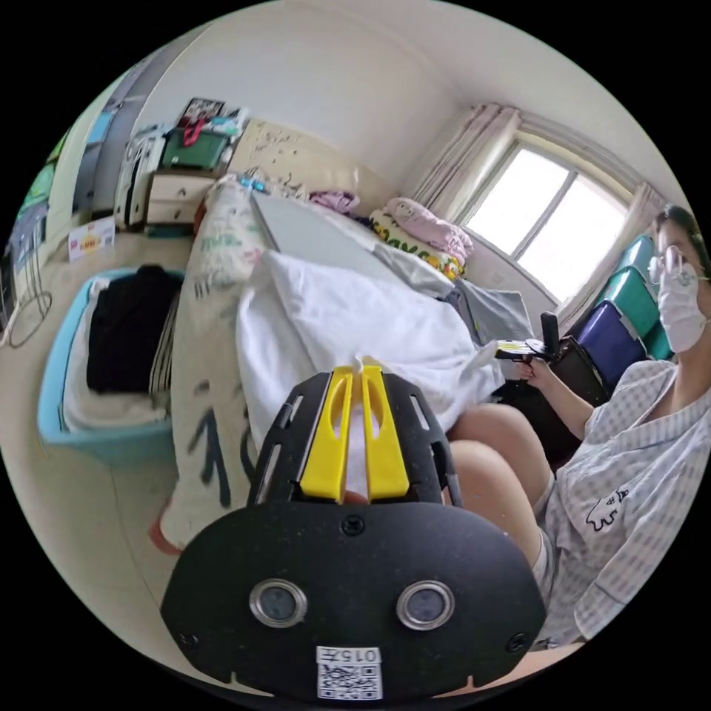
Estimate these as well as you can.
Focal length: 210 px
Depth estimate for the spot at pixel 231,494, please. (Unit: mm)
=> It's 136 mm away.
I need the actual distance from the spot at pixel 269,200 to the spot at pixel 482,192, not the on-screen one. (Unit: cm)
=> About 277.3 cm, straight-line.
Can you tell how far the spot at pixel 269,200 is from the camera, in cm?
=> 104.9 cm from the camera.
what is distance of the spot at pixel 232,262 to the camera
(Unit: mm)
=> About 363 mm.
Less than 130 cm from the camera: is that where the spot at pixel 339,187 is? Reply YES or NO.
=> NO
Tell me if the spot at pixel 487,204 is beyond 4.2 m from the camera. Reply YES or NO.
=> NO
